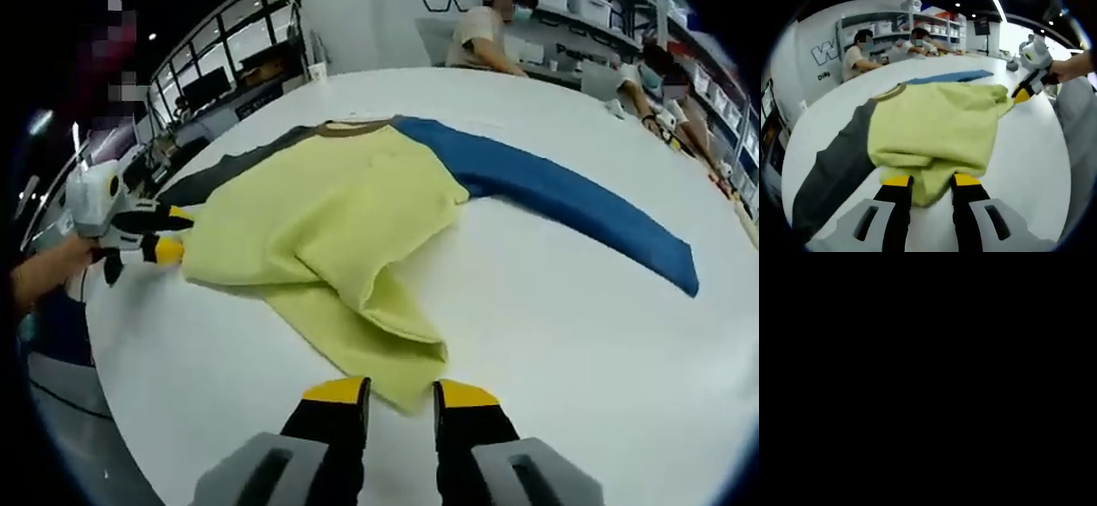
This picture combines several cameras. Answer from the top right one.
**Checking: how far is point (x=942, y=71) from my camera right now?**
It's about 48.5 centimeters away.

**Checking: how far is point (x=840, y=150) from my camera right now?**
It's about 15.0 centimeters away.

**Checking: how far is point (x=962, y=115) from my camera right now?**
It's about 19.2 centimeters away.

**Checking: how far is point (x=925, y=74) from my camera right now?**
It's about 44.5 centimeters away.

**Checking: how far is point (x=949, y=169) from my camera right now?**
It's about 12.4 centimeters away.

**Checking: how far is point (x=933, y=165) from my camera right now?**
It's about 13.1 centimeters away.

